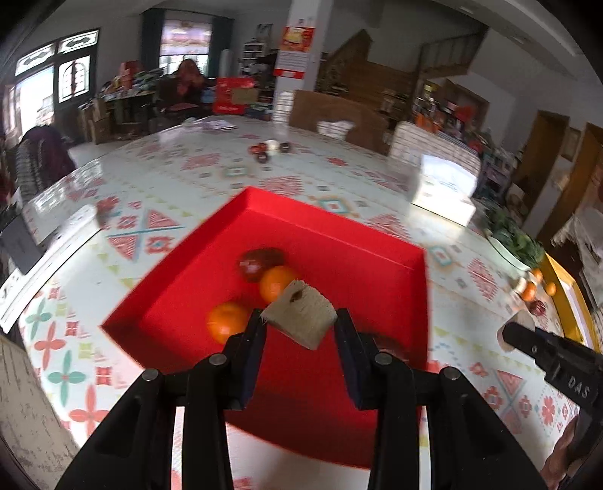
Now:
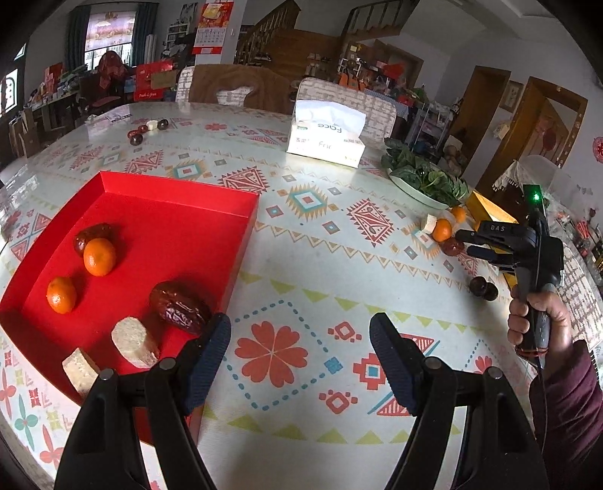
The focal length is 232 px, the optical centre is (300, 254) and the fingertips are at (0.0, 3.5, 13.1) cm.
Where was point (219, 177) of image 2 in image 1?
[368, 220]
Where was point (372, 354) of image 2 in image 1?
[492, 386]
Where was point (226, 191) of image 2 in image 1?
[398, 242]
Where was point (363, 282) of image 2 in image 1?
[485, 331]
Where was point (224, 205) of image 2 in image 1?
[391, 253]
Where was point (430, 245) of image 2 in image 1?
[520, 303]
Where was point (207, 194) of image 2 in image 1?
[375, 239]
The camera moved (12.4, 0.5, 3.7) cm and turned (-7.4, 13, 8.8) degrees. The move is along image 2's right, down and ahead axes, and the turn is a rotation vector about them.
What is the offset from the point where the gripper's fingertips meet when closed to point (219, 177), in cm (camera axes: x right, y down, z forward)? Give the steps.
In image 1: (368, 220)
Lens distortion: too large to triangulate
Depth by eye ~ 29.8 cm
Right of the camera ~ -11.3 cm
Down from the camera ~ -10.7 cm
From the fingertips = (right, down, depth) - fingertips = (-11.3, -10.7, 29.8) - (0.0, 3.5, 13.1) = (-11.3, -14.2, 16.7) cm
Between the fingers? no
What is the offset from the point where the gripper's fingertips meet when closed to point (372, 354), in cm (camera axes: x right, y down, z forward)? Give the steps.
In image 1: (492, 386)
Lens distortion: too large to triangulate
Depth by eye ~ 17.7 cm
Right of the camera ~ 6.1 cm
Down from the camera ~ 8.5 cm
From the fingertips = (right, down, depth) - fingertips = (6.1, 8.5, 17.7) - (0.0, 3.5, 13.1) = (6.1, 5.0, 4.6) cm
Between the fingers? no
